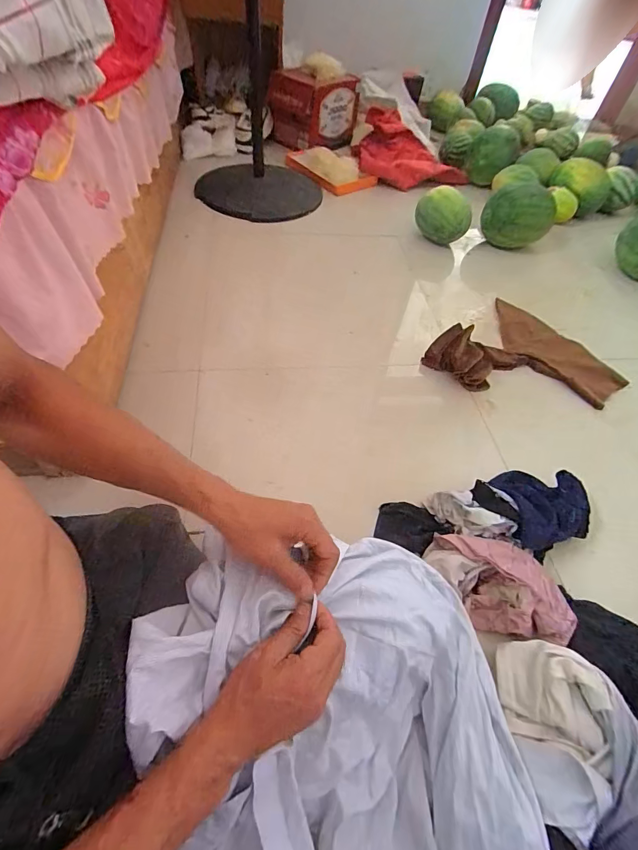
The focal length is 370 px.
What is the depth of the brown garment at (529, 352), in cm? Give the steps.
Opposite edges: (452, 326), (602, 409)
Physical span ≈ 40.0 cm
Span in pixels = sqrt((602 - 452)^2 + (409 - 326)^2) = 171 px
Depth = focal length * physical span / span in pixels = 370 * 40.0 / 171 = 86.5 cm
